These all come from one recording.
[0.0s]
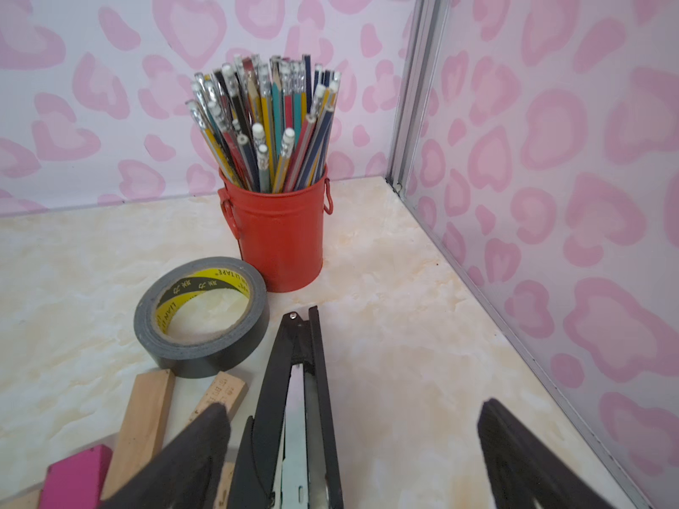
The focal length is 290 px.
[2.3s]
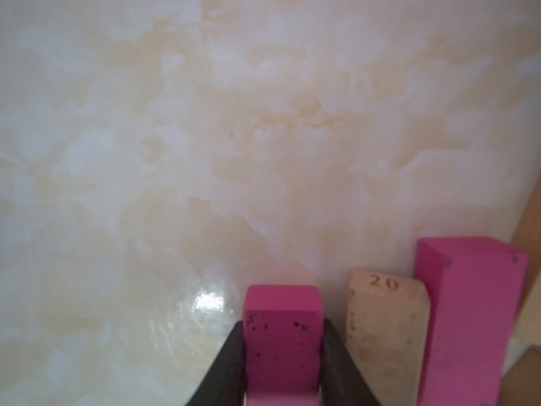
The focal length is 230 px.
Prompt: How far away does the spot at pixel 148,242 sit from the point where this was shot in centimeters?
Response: 9.5

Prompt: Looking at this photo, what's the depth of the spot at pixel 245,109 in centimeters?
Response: 8.2

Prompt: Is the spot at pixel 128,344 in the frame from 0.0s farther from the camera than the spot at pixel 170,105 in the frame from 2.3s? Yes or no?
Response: Yes.

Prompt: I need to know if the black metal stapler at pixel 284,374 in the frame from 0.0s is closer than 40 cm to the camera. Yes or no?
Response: Yes.

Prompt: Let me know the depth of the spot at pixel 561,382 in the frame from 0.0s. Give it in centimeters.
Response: 30.4

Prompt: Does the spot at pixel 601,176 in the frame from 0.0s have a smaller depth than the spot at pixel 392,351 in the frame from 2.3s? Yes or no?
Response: No.

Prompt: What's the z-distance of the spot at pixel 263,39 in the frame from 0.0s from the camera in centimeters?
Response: 36.2

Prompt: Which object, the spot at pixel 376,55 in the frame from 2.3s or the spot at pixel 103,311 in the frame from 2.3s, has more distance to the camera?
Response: spot at pixel 103,311 in the frame from 2.3s

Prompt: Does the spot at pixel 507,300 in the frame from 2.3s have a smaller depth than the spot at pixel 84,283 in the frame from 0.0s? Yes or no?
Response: Yes.

